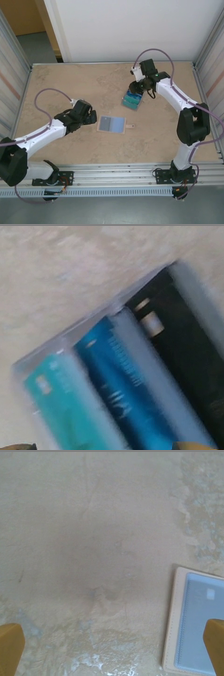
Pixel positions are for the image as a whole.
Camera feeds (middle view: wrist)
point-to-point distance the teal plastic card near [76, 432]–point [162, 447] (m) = 0.048
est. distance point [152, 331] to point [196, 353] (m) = 0.024
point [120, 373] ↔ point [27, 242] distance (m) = 0.125
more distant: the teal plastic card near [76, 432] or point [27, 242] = point [27, 242]
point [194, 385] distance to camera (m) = 0.182
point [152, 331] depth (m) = 0.188
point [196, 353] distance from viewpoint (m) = 0.178
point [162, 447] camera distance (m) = 0.186
